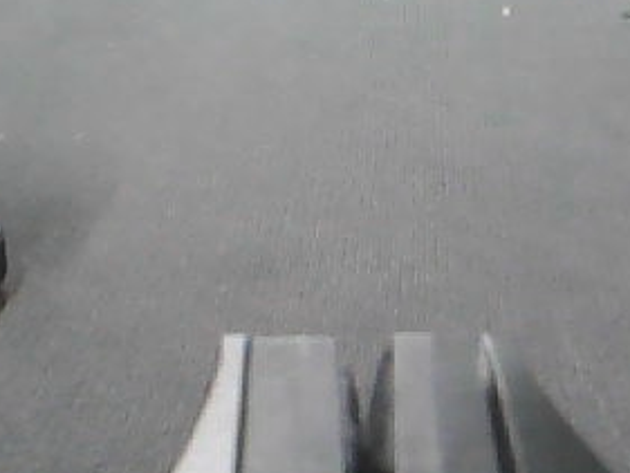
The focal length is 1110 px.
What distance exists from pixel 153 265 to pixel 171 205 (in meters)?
0.054

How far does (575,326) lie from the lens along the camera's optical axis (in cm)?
42.0

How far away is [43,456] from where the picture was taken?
1.173ft

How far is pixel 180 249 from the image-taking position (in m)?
0.473

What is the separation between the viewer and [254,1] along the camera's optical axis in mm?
796

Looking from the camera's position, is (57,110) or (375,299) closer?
(375,299)

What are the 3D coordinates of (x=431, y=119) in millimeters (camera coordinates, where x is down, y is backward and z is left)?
(-63, -600, -63)

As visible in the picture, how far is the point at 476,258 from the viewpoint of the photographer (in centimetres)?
46.5

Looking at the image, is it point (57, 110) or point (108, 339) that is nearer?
point (108, 339)

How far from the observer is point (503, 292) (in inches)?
17.38

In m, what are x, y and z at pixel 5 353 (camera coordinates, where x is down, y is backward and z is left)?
(0.041, -0.407, 0.109)

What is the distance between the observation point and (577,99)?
2.055 ft

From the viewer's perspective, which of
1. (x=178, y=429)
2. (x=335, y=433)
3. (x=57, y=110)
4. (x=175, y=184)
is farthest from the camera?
(x=57, y=110)

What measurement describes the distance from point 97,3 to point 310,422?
28.64 inches

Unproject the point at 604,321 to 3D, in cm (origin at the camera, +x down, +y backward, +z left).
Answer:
(3.2, -42.3, -10.9)

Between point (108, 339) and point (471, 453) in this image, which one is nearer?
point (471, 453)

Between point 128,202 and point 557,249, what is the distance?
193mm

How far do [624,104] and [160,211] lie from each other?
27.7 centimetres

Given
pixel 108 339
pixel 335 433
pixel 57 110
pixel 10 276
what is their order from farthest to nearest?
pixel 57 110
pixel 10 276
pixel 108 339
pixel 335 433

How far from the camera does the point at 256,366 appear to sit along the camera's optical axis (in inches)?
4.31

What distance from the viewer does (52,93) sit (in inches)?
24.86
